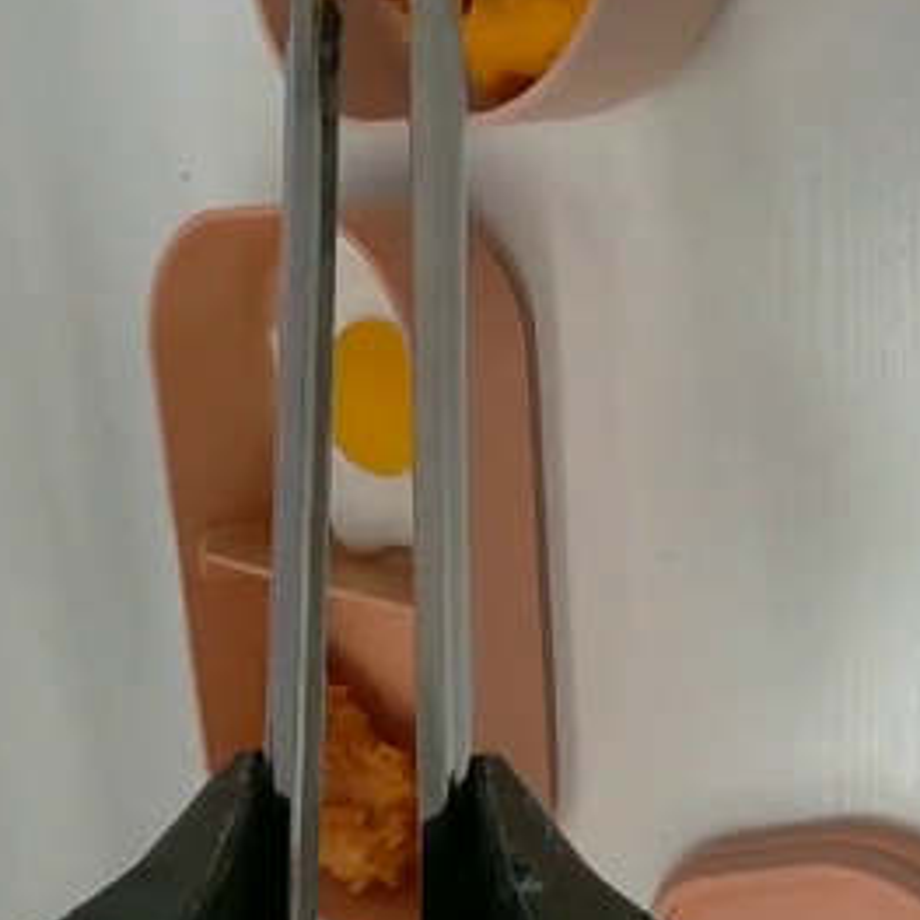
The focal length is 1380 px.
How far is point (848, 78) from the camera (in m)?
0.247
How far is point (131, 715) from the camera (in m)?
0.509
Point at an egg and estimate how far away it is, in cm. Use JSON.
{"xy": [369, 337], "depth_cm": 34.3}
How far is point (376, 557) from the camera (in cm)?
36.5
